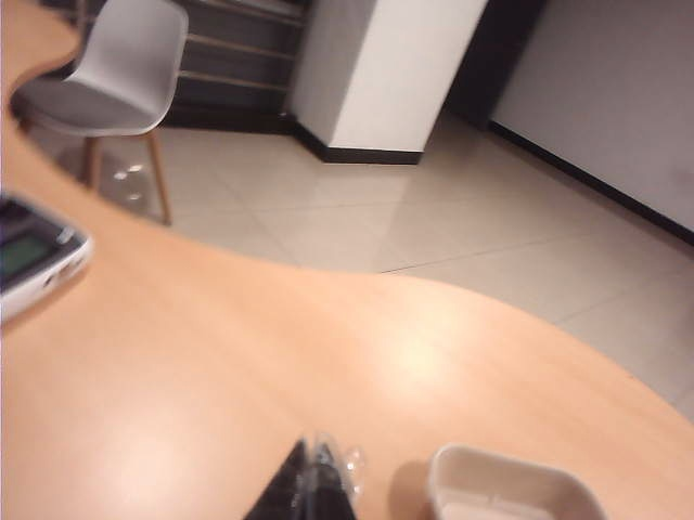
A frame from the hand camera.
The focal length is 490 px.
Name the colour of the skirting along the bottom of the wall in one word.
Black
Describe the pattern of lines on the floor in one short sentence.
Thin straight seams divide the floor into large tiles.
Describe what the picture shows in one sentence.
A tilted view over a curved wooden tabletop with a small shallow container and part of an electronic device on it, with a chair, a pillar and a tiled floor beyond.
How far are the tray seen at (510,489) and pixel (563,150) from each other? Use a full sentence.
Between the tray seen at (510,489) and pixel (563,150), the distance is 5.19 meters.
